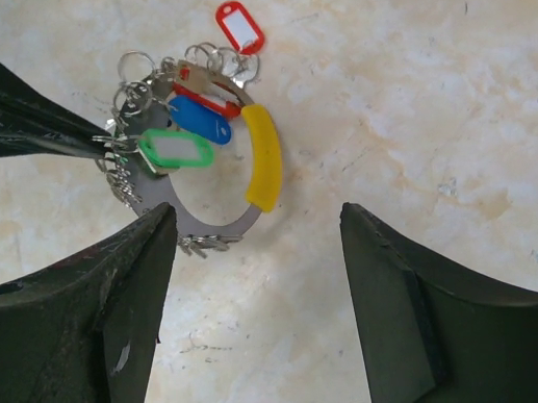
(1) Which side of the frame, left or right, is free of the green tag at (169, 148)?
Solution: Right
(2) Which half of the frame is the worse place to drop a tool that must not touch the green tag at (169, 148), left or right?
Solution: Left
